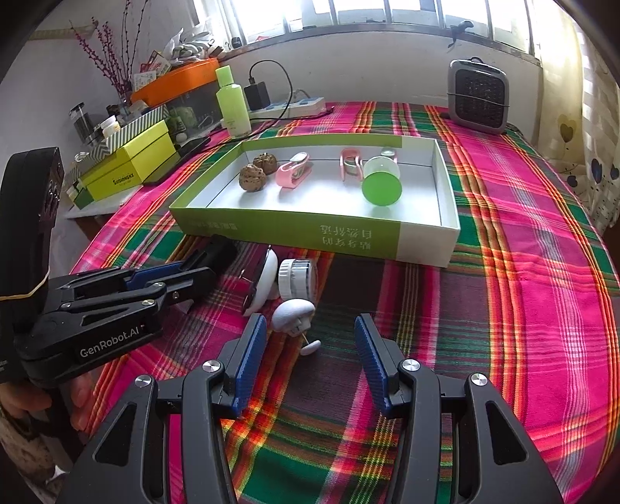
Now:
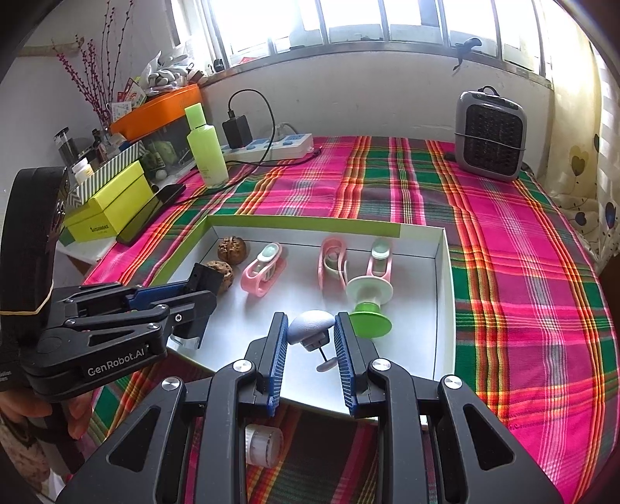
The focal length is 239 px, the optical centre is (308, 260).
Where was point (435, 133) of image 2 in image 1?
[432, 101]
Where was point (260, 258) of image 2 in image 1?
[292, 160]
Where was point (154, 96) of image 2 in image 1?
[179, 66]
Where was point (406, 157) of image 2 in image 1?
[407, 114]
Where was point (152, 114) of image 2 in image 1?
[175, 81]
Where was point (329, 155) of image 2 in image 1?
[340, 113]
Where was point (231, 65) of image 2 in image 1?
[248, 42]
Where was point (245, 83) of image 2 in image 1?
[263, 56]
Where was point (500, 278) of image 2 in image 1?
[488, 184]
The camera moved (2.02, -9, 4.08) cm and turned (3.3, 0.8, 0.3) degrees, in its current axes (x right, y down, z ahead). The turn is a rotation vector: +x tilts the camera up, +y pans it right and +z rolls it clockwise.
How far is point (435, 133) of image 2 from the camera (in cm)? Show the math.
Match in image 1: (432, 101)
Lens distortion: too large to triangulate
Depth: about 45.2 cm
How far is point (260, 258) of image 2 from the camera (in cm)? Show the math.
Match in image 1: (292, 160)
Lens distortion: too large to triangulate
Depth: about 20.1 cm
